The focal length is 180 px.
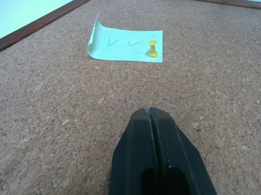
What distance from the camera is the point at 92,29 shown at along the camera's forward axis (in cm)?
18.5

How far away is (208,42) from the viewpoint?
0.537ft

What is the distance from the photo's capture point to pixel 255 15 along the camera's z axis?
19.7 centimetres

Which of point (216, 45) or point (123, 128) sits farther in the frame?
point (216, 45)

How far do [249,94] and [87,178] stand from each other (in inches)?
4.48

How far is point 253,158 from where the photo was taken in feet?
0.290

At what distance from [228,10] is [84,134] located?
216mm

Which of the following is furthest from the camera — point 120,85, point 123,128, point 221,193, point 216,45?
point 216,45

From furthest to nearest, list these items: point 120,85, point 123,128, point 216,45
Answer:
point 216,45 > point 120,85 > point 123,128

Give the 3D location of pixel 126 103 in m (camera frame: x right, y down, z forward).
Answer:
(-0.003, 0.004, 0.117)

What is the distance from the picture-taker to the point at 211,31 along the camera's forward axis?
0.175 m

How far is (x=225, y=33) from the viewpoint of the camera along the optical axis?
173 mm

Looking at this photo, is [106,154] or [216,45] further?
[216,45]

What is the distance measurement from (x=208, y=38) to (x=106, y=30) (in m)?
0.102

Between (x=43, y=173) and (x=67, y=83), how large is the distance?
0.065m

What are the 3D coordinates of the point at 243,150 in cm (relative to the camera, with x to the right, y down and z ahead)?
(5.9, 2.8, 9.2)

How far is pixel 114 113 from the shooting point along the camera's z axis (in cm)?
11.1

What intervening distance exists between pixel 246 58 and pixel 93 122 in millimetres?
133

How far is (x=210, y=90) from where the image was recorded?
0.121 meters

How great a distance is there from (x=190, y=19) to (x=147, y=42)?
68mm

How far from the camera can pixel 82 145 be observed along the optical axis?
9.7 cm

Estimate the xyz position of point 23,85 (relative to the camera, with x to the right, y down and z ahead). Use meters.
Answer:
(-0.079, -0.009, 0.132)

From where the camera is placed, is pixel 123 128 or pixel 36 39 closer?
pixel 123 128
